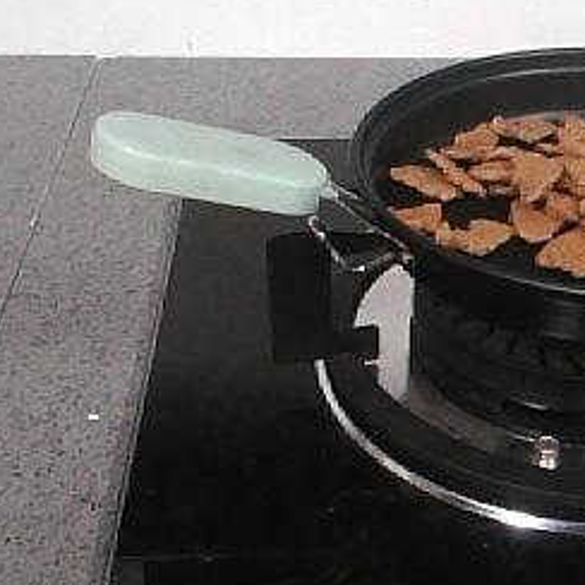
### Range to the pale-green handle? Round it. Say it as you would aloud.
thirty centimetres

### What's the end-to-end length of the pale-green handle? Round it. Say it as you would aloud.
six centimetres

